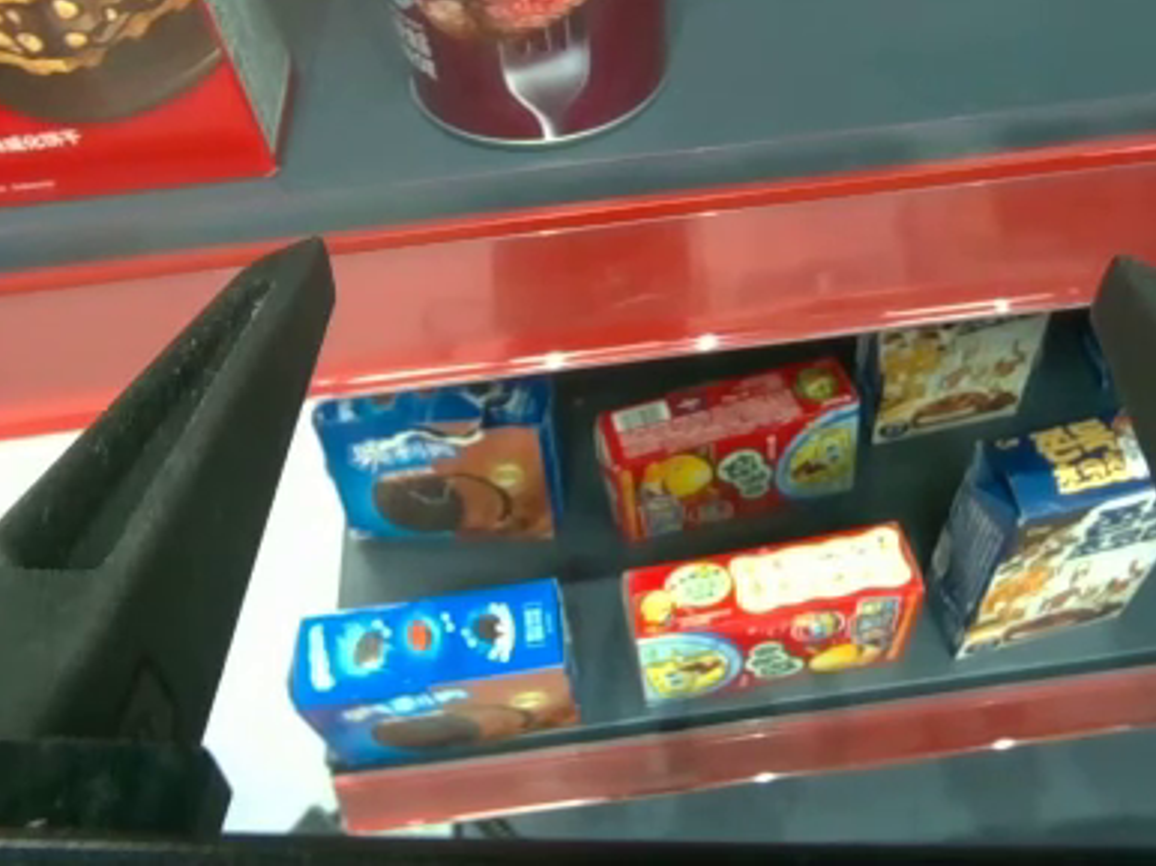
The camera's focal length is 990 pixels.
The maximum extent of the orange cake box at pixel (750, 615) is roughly 13.2 cm.
